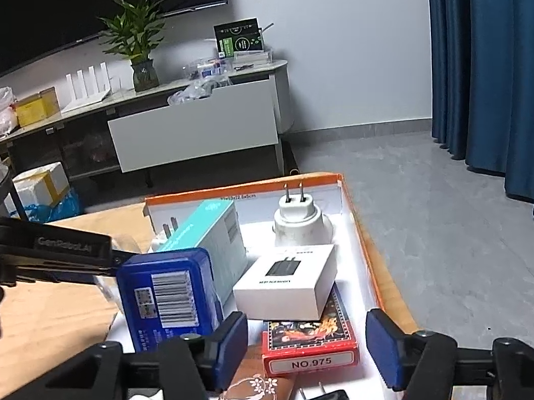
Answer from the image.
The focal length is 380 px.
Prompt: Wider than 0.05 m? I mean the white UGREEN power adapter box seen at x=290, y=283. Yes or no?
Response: yes

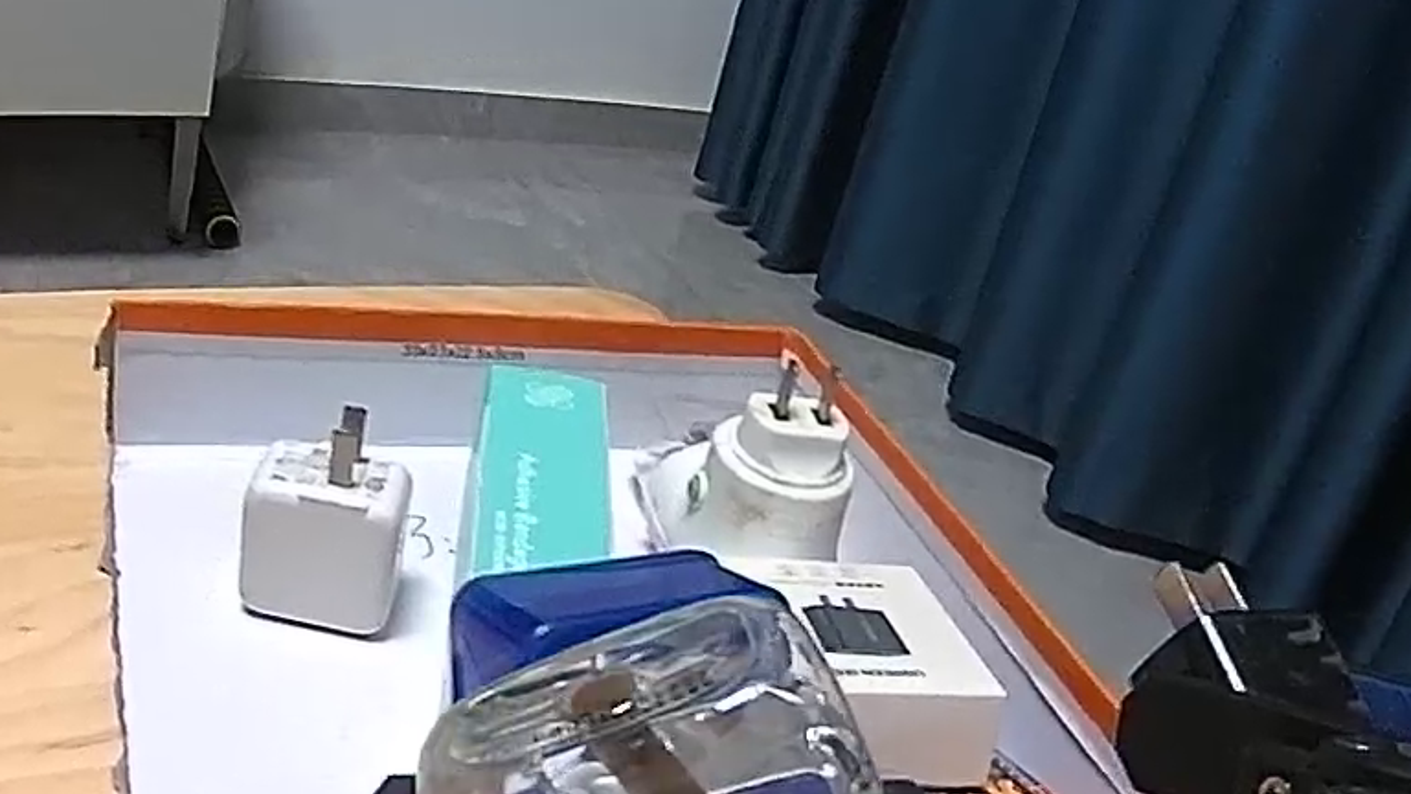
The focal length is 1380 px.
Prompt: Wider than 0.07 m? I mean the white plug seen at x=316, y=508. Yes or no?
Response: no

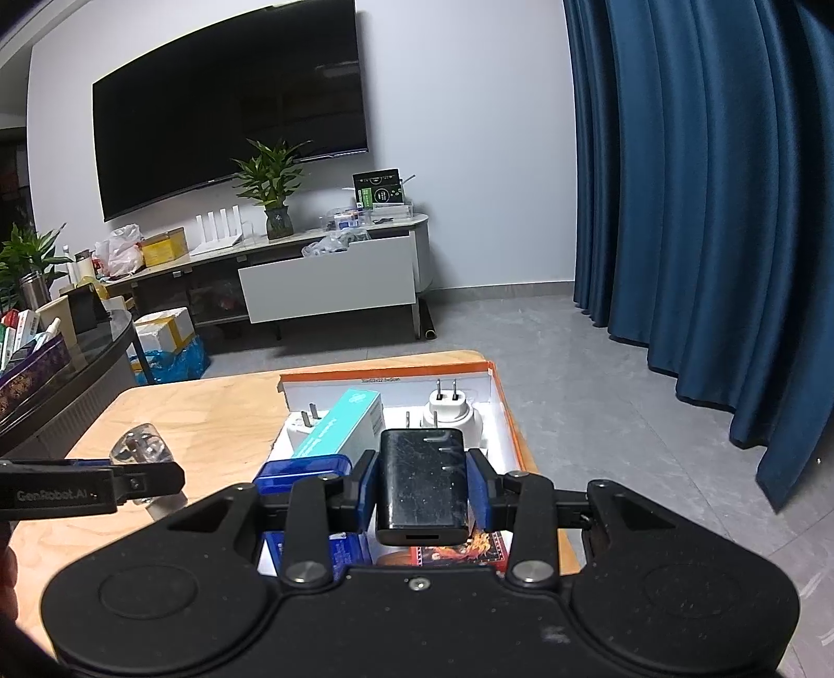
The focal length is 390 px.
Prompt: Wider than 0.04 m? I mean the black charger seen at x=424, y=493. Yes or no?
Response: no

